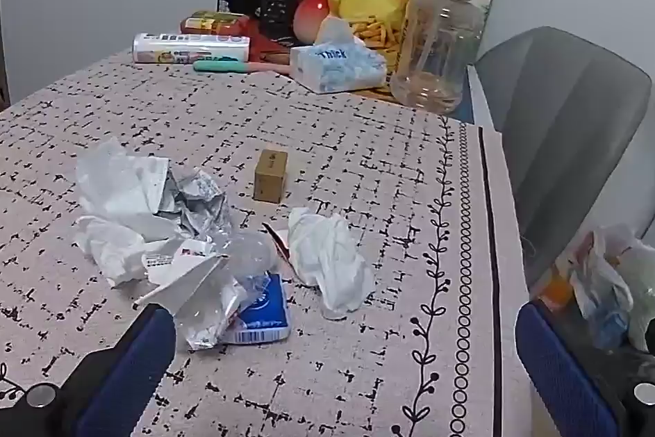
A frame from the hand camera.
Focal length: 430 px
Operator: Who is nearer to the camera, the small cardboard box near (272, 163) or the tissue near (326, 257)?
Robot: the tissue
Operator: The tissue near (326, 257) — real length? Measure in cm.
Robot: 8.8 centimeters
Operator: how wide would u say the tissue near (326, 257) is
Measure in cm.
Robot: 5.1 centimeters
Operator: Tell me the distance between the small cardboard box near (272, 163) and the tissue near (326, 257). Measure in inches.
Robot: 5.3 inches
